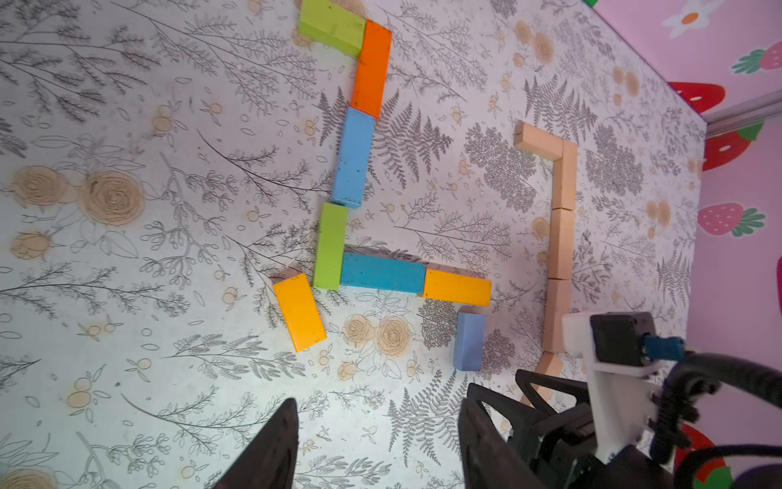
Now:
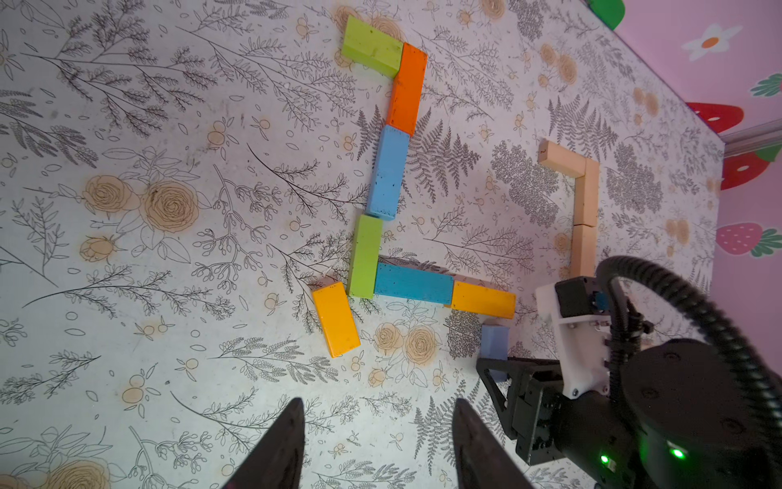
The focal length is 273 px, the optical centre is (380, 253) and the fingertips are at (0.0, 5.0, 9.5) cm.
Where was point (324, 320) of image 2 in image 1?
[288, 314]
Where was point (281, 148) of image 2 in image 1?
[235, 134]
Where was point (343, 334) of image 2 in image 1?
[308, 327]
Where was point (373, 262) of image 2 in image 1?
[339, 252]
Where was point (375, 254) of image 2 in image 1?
[341, 244]
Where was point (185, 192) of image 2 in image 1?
[129, 183]
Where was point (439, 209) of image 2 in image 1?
[409, 195]
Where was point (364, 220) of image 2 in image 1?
[328, 208]
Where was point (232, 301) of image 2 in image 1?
[187, 297]
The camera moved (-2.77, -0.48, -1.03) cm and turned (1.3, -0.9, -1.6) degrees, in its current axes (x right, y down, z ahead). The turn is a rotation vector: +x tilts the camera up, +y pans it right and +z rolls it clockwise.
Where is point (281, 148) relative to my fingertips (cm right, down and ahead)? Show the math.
In image 1: (235, 134)
Lens distortion: small
Corrected for the turn = (235, 134) rotated by (-1.3, 0.9, 1.6) degrees = (245, 138)
Parallax in x = 245 - 281 = -36 px
Pixels from centre = 245 - 380 = -135 px
Depth = (focal length * move right - pixels from centre * move ahead) / parallax = (273 * (-2.77) - (-135) * (-1.03)) / (-36) = (-756.21 - 139.05) / (-36) = -895.26 / (-36) = 24.9 cm
Right of the camera: about -9.1 cm
Down from the camera: about -9.0 cm
From the fingertips = (right, down, depth) - fingertips = (-9.1, -9.0, 24.9) - (0.0, 5.0, 9.5) = (-9.1, -14.0, 15.4) cm
Between the fingers? no
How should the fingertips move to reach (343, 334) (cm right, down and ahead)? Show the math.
In image 1: (308, 327)
Lens distortion: small
Corrected for the turn = (308, 327) rotated by (-1.3, 0.9, 1.6) degrees = (310, 331)
Parallax in x = 310 - 343 = -33 px
Pixels from centre = 310 - 380 = -70 px
Depth = (focal length * move right - pixels from centre * move ahead) / parallax = (273 * (-2.77) - (-70) * (-1.03)) / (-33) = (-756.21 - 72.1) / (-33) = -828.31 / (-33) = 25.1 cm
Right of the camera: about -3.4 cm
Down from the camera: about 6.9 cm
From the fingertips = (right, down, depth) - fingertips = (-3.4, 6.9, 25.1) - (0.0, 5.0, 9.5) = (-3.4, 1.9, 15.6) cm
Between the fingers? no
